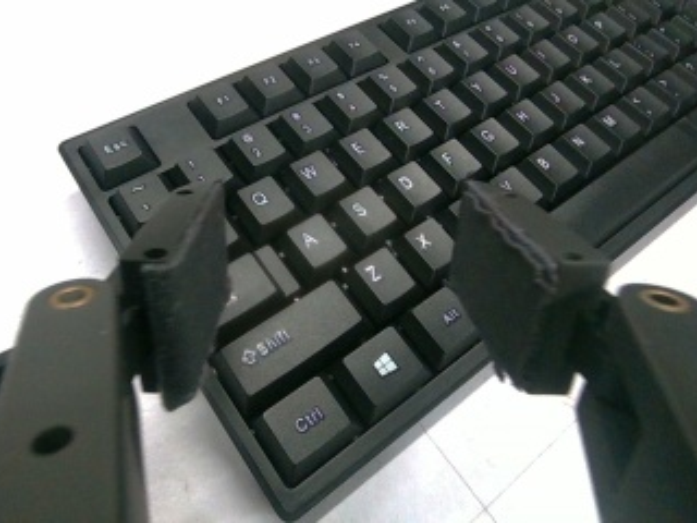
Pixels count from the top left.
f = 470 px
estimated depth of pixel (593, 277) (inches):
3.0
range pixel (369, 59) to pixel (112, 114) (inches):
3.8
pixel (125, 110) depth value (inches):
6.6
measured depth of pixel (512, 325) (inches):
3.3
